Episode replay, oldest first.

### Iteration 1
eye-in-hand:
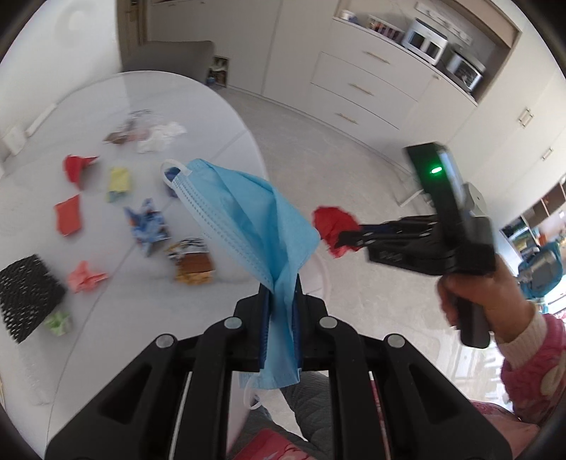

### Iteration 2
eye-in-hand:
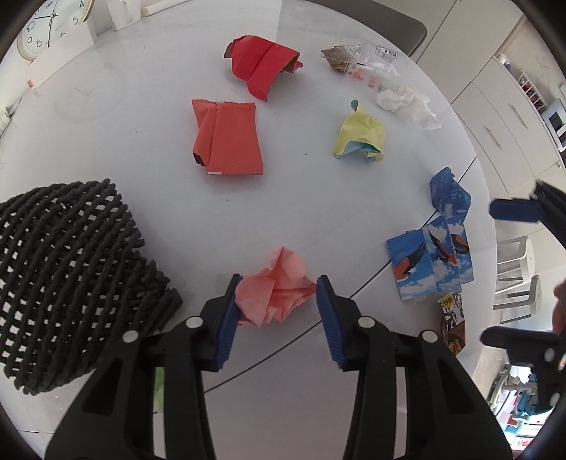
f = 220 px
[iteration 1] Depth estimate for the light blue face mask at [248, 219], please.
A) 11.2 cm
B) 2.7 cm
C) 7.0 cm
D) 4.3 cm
A) 11.2 cm
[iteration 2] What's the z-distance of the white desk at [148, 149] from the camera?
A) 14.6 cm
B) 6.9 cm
A) 14.6 cm
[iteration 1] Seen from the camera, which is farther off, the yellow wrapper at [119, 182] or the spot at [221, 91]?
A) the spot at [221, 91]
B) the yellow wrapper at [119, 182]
A) the spot at [221, 91]
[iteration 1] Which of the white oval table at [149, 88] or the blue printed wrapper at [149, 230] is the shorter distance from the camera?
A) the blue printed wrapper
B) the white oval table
A) the blue printed wrapper
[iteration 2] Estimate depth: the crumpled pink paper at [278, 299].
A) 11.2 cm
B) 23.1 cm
A) 11.2 cm
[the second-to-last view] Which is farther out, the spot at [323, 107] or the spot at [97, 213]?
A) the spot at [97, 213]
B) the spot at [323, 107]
B) the spot at [323, 107]
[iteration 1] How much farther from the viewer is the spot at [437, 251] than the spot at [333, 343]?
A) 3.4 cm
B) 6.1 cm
B) 6.1 cm
